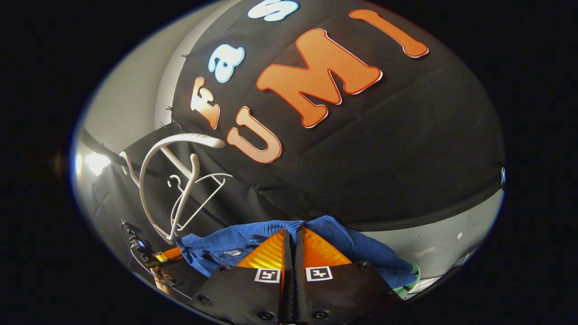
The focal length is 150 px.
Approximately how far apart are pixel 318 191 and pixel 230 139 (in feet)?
1.958

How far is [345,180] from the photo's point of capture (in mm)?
683

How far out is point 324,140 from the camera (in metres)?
0.568

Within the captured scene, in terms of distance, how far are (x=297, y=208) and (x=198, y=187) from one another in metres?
0.735

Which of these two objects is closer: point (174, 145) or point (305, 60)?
point (305, 60)

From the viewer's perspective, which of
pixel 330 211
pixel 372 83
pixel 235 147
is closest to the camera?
pixel 372 83

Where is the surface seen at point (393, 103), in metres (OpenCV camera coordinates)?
(0.350, -0.242, 0.363)

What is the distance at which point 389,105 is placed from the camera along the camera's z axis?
374 millimetres

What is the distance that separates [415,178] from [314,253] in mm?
703

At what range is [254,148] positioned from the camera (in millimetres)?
728

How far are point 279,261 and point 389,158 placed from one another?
605 millimetres

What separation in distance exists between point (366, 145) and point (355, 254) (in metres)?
0.501

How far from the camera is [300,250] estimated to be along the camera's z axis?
0.094m

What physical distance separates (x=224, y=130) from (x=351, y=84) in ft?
2.145

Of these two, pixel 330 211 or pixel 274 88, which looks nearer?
pixel 274 88

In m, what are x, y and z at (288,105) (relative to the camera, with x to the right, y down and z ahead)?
(-0.006, -0.259, 0.510)

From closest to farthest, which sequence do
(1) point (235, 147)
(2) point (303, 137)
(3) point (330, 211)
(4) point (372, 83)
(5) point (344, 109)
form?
(4) point (372, 83)
(5) point (344, 109)
(2) point (303, 137)
(1) point (235, 147)
(3) point (330, 211)

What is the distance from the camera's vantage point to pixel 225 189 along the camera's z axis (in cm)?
89.2

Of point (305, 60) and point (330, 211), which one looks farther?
point (330, 211)

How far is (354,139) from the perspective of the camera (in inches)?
20.32

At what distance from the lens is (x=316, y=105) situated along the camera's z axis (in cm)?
47.4

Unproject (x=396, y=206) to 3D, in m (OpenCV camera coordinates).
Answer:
(0.628, 0.272, 0.670)

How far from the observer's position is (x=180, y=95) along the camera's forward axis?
2.161 feet
